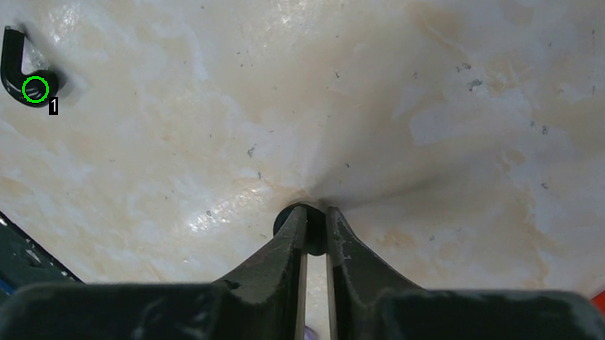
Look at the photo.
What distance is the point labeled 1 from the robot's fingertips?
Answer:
approximately 0.127 m
